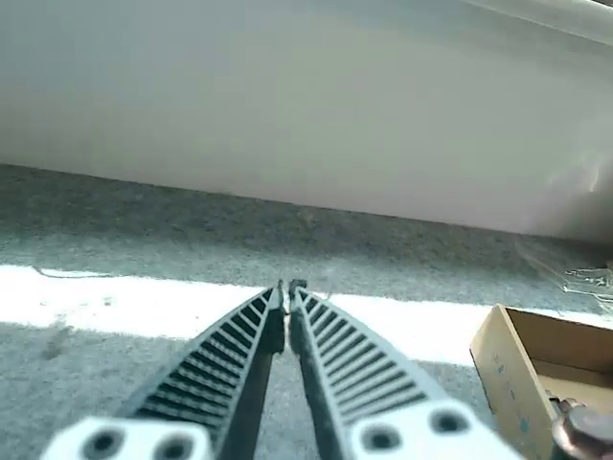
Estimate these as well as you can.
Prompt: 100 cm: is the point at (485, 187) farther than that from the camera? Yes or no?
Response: no

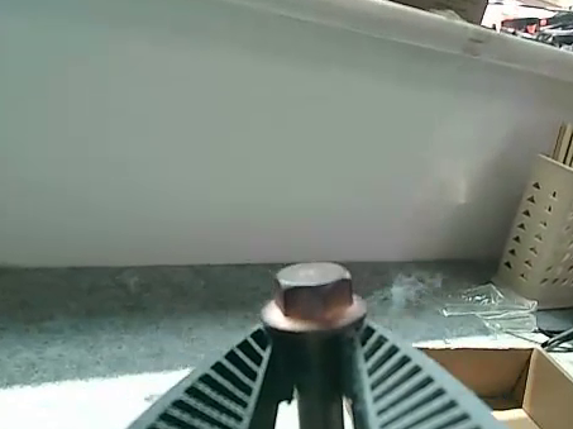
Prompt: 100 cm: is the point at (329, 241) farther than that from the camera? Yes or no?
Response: no

